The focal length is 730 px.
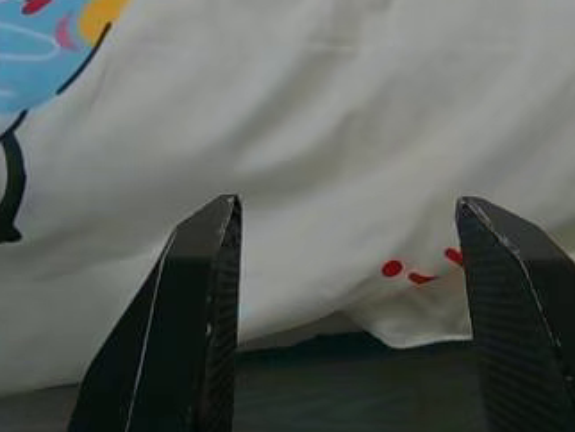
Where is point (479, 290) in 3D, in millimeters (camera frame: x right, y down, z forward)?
(27, 10, 105)

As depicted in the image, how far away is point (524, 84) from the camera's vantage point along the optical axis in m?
0.277

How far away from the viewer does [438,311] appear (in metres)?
0.311

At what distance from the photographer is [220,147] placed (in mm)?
287

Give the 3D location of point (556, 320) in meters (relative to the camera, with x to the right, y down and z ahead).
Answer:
(0.029, 0.011, 0.081)

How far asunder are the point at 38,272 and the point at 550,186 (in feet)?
0.679

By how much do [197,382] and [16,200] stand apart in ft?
0.746

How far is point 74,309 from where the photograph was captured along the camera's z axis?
0.301 metres

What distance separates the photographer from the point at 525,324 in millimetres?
86

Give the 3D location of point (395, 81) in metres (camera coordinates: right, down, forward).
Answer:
(0.045, -0.056, 0.295)

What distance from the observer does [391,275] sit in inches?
11.53

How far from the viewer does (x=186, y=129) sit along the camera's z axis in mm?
285

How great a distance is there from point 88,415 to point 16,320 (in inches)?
9.66

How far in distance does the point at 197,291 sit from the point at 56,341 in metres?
0.236

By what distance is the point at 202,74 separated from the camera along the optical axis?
288 mm

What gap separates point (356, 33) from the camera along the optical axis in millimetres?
296

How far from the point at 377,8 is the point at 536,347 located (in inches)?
9.13
